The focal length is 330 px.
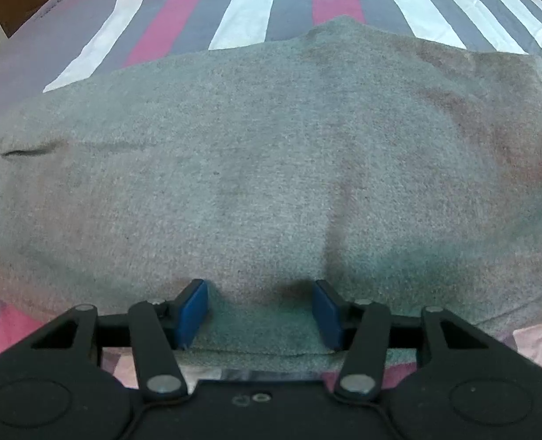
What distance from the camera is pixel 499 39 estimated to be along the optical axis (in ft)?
0.863

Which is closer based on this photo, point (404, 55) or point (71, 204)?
point (71, 204)

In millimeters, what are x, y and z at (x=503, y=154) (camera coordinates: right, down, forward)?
(155, -43, 176)

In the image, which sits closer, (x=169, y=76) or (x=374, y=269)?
(x=374, y=269)

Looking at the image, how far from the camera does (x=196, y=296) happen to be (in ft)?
0.406

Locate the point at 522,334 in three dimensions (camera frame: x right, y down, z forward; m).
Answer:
(0.130, 0.059, 0.125)

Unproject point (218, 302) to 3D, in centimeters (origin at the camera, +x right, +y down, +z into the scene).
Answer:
(-2.4, 3.8, 14.8)

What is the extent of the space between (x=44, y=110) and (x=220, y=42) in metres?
0.177

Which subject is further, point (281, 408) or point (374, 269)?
point (374, 269)

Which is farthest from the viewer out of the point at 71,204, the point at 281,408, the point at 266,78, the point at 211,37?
the point at 211,37

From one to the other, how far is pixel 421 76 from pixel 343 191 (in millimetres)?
122

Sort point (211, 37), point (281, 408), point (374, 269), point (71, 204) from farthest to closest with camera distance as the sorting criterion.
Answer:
point (211, 37) > point (71, 204) > point (374, 269) > point (281, 408)

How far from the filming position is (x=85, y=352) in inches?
2.68

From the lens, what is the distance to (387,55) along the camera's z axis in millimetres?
220

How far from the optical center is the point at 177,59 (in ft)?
0.798

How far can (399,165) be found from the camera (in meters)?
0.175

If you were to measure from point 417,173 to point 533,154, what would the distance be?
98mm

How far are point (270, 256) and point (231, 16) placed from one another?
289 mm

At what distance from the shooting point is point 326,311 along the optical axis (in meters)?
0.117

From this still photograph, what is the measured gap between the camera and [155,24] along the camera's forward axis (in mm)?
333

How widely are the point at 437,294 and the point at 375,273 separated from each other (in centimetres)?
3.2

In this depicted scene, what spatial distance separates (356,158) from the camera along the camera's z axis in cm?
17.9

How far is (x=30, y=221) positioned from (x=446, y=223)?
251 mm
